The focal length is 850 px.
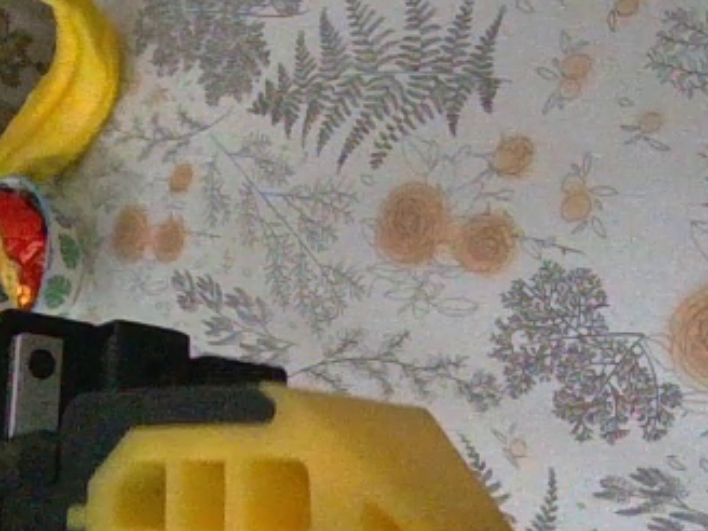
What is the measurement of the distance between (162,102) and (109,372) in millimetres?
402

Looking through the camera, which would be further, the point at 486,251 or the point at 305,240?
the point at 305,240

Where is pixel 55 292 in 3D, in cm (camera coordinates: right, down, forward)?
(-18.9, 1.7, 51.4)

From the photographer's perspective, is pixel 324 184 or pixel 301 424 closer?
pixel 301 424

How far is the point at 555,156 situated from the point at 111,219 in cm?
31.0

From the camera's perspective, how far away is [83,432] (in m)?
0.134

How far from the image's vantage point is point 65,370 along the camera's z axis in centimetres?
16.6

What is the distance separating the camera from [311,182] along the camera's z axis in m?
0.453

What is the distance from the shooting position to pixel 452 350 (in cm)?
38.6

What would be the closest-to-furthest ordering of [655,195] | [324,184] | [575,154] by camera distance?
[655,195]
[575,154]
[324,184]

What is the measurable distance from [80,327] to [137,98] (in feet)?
1.381

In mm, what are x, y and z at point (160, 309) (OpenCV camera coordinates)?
(-119, 27, 510)

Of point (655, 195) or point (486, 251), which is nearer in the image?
point (655, 195)

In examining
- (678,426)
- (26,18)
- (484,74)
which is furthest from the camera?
(26,18)

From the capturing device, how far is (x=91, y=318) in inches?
21.77

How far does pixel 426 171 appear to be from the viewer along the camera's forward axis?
0.411 m

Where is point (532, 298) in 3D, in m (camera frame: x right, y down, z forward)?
(0.074, 0.015, 0.367)

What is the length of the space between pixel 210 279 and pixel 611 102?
0.238 m

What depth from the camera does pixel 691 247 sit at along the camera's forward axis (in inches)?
13.10

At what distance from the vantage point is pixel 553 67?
0.380 meters

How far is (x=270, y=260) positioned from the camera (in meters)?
0.462

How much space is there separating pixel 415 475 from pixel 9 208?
18.51 inches

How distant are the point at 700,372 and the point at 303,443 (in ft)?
0.803
